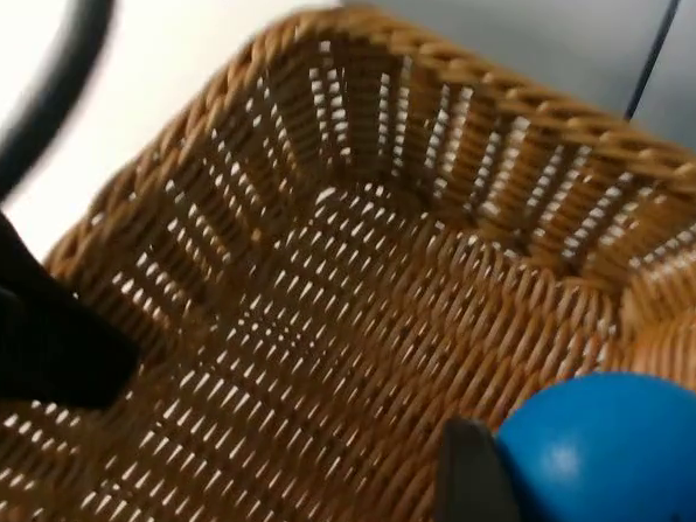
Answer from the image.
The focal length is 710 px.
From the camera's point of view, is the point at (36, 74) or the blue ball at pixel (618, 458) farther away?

point at (36, 74)

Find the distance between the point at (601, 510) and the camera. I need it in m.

0.101

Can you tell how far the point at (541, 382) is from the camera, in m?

0.331

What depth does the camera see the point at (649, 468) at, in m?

0.101

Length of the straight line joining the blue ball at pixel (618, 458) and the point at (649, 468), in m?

0.004

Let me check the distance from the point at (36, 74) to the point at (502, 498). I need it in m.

0.474

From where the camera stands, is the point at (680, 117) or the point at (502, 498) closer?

point at (502, 498)

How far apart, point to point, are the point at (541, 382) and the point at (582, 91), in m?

0.280

